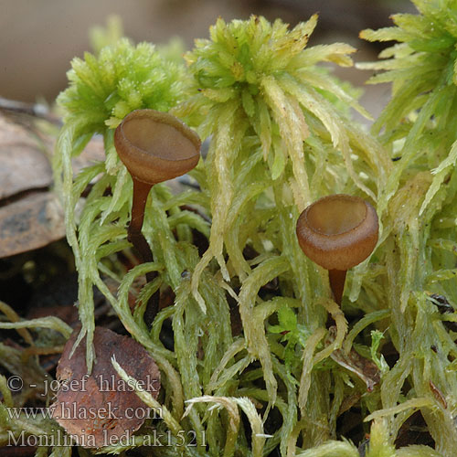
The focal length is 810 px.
Question: Estimate the dry fallen leaf at (x=103, y=389)'s real width, not how big it looks in the image. Use millimeters. Leave out the unit.
Answer: 10

Question: What's the biggest dimension of the star-shaped moss head at (x=121, y=84)? Use millimeters. Leave out the unit.
Answer: 13

Question: From the camera, how far is the cup fungus cap at (x=156, y=145)? Use millimeters. Leave out the unit.
Answer: 71

Question: Check the length of the dark brown stem at (x=140, y=239). Use millimeters. Leave out the unit.
Answer: 13

